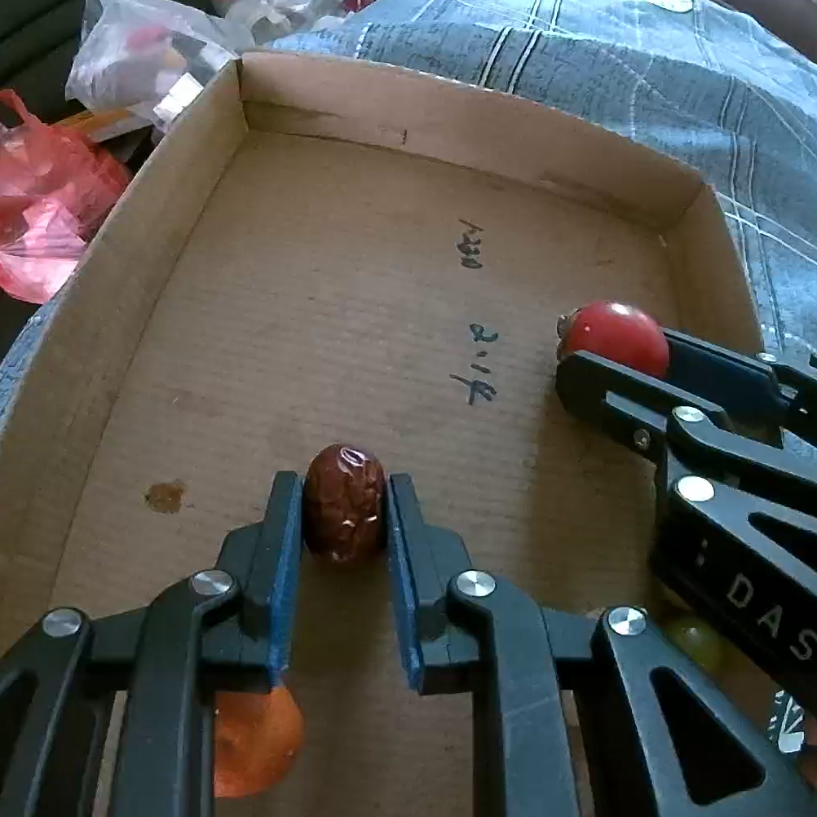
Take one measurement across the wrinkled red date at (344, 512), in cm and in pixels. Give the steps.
Actual size: about 2.9 cm
Endpoints: (343, 563), (346, 444)
Size in the image = sqrt((346 - 343)^2 + (563 - 444)^2) = 119 px
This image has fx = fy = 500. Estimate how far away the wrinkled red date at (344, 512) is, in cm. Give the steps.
Depth = focal length * actual size / size in the image = 500 * 2.9 / 119 = 12.2 cm
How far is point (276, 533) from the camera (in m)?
0.094
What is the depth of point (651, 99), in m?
0.230
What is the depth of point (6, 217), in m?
0.494
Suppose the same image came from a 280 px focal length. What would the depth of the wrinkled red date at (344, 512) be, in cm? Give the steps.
Depth = focal length * actual size / size in the image = 280 * 2.9 / 119 = 6.8 cm
